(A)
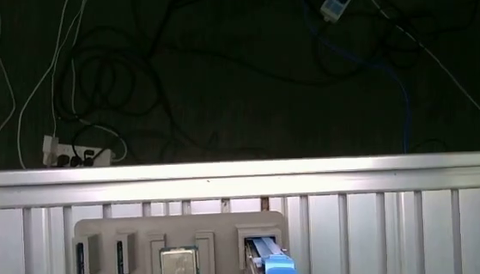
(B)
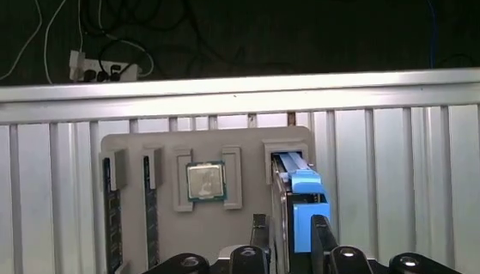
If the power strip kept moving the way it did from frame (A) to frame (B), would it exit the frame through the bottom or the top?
The top.
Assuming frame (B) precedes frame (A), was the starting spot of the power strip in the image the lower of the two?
No.
